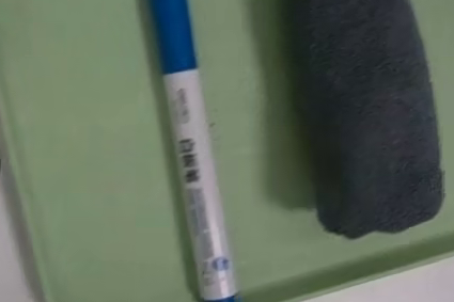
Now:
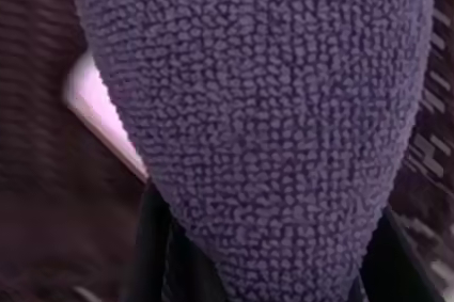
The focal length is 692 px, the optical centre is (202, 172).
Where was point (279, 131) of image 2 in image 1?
moved
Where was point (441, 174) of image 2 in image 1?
out of view
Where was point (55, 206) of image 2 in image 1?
out of view
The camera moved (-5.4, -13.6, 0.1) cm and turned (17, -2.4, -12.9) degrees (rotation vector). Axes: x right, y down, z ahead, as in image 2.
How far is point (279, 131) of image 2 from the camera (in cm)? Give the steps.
Match in image 1: it moved, so can't triangulate
Estimated depth ≈ 7.8 cm
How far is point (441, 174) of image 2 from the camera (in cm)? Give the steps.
Match in image 1: out of view, so can't triangulate
Estimated depth ≈ 24.0 cm
